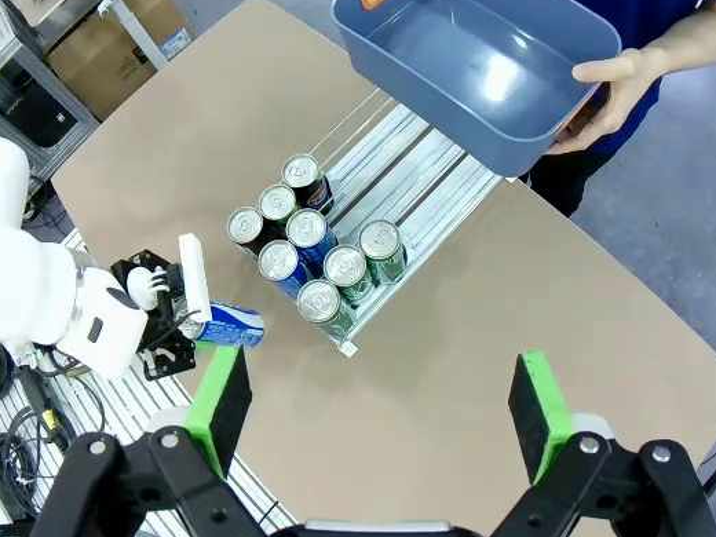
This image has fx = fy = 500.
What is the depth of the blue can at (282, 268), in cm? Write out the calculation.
True size ≈ 4.6 cm
Endpoints: (273, 281), (296, 252)
Size in pixels = √((296 − 273)² + (281 − 252)²) = 37 px
Depth = focal length × true size / size in pixels = 500 × 4.6 / 37 = 62.2 cm
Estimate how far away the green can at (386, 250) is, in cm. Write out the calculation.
True size ≈ 4.4 cm
Endpoints: (367, 258), (402, 244)
Size in pixels = √((402 − 367)² + (258 − 244)²) = 38 px
Depth = focal length × true size / size in pixels = 500 × 4.4 / 38 = 57.9 cm
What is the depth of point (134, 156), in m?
0.873
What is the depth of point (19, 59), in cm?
139.6
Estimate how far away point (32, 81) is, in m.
1.898
